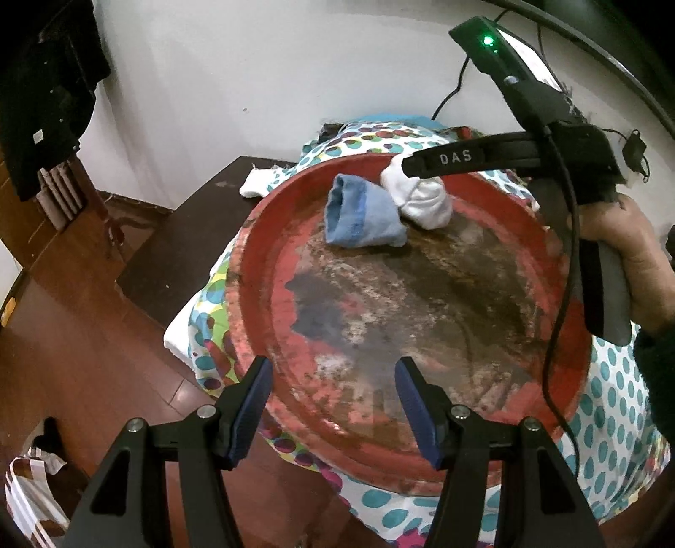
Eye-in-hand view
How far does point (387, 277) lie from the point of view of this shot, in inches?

8.5

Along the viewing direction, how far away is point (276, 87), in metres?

0.442

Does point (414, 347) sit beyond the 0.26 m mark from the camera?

nope

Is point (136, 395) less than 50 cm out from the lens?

nope

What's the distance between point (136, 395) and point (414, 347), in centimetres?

109.5

